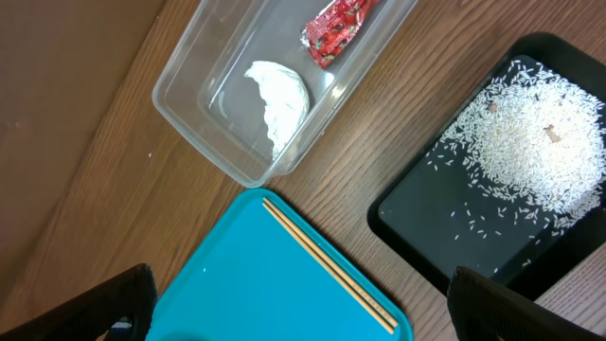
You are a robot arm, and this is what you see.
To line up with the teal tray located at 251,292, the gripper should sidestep left.
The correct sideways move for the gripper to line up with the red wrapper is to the right.
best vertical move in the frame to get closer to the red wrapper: up
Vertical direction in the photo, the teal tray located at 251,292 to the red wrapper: up.
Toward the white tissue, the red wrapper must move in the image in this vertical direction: down.
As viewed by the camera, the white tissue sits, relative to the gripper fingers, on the left.
